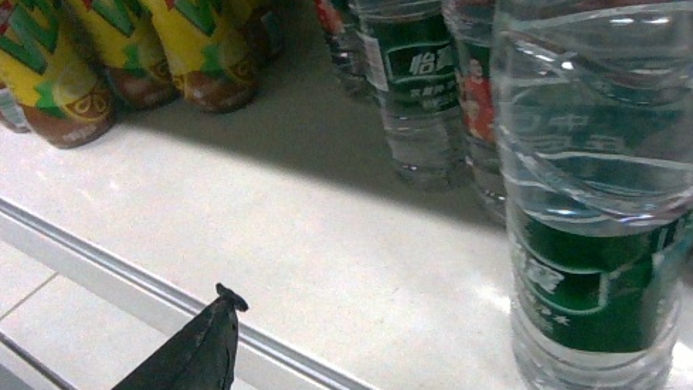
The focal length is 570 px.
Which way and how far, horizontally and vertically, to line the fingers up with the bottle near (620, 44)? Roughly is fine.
4 cm right / 3 cm up

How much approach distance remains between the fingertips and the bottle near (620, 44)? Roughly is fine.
roughly 5 cm

